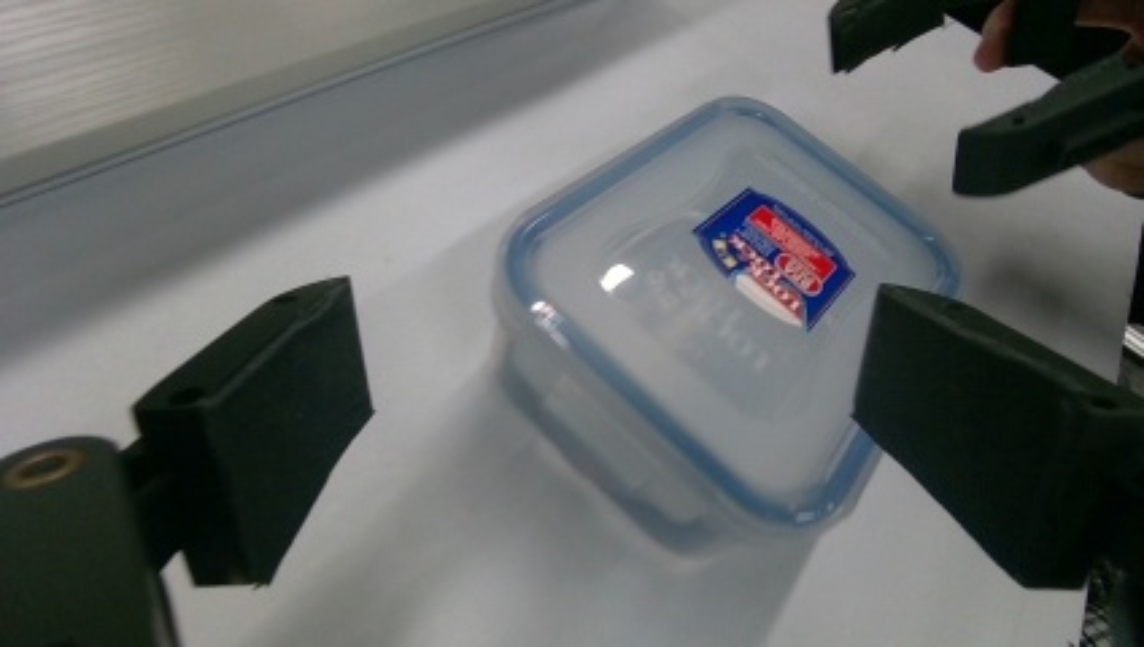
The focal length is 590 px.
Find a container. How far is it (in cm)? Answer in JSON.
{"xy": [692, 273], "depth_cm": 13.9}
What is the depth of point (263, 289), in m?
0.163
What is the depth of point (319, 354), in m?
0.086
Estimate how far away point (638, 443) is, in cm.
12.1
